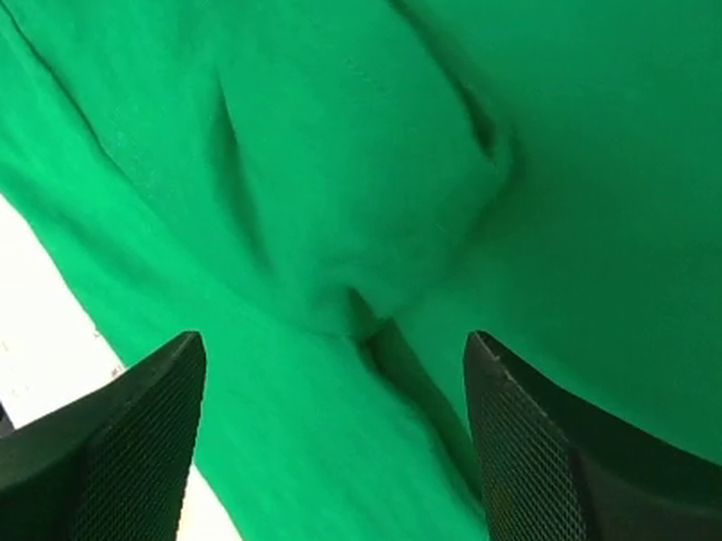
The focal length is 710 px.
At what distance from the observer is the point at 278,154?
0.626 ft

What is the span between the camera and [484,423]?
0.423 feet

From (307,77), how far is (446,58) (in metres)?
0.037

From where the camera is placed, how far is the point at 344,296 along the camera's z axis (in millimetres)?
194

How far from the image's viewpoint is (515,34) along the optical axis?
0.482 ft

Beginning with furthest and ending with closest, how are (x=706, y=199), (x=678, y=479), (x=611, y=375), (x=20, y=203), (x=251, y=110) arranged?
(x=20, y=203) → (x=251, y=110) → (x=611, y=375) → (x=706, y=199) → (x=678, y=479)

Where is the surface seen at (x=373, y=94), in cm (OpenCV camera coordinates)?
(0.3, -4.3, 16.9)

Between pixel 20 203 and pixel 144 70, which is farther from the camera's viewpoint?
pixel 20 203

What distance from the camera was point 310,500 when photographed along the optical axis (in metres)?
0.226

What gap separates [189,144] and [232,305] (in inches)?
2.05

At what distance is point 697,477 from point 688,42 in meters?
0.085

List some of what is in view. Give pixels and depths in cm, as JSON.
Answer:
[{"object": "green shirt", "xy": [339, 160], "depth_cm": 18.2}]

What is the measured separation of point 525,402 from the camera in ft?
0.337

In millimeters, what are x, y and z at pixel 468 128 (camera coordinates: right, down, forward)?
(24, -32, 157)

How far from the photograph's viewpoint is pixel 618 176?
0.141 meters

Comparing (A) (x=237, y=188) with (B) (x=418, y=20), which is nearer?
(B) (x=418, y=20)

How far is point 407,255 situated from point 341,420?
58 mm

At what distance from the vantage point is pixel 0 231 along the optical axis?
13.56 inches
